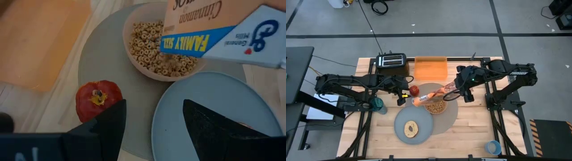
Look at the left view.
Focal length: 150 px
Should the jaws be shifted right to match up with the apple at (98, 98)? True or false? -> false
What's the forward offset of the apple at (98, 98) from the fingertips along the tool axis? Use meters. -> 0.084 meters
